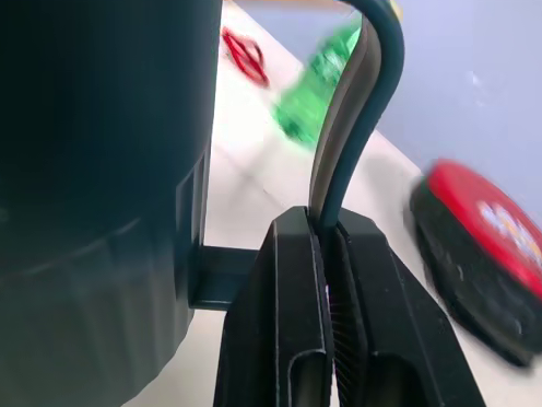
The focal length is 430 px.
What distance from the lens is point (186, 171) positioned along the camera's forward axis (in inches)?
2.91

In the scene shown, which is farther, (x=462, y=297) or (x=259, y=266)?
(x=462, y=297)

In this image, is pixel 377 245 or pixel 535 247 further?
pixel 535 247

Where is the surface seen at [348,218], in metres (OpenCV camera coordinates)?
(0.014, 0.003, 0.082)

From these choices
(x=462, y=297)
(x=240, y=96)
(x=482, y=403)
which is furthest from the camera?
(x=240, y=96)

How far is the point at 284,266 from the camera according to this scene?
6.9 centimetres

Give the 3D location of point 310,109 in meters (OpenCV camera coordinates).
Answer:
(0.042, -0.099, 0.454)

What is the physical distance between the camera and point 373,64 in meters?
0.066

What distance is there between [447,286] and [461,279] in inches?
0.63

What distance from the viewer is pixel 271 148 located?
1.409 feet

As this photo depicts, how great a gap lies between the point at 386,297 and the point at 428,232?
0.353m

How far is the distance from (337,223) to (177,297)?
3.8 cm

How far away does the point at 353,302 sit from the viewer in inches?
2.58

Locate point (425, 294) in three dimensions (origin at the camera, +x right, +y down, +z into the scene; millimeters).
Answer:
(24, 14, 67)

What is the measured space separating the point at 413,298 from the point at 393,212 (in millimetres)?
428

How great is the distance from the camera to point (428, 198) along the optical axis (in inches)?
16.48

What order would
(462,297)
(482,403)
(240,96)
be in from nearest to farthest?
(482,403) < (462,297) < (240,96)

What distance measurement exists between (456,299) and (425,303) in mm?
366

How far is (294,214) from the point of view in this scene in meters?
0.086

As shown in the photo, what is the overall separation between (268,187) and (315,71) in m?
0.133

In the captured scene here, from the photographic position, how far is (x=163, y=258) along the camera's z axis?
0.080 meters

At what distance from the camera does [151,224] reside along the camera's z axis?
0.072m

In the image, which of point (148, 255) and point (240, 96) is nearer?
point (148, 255)
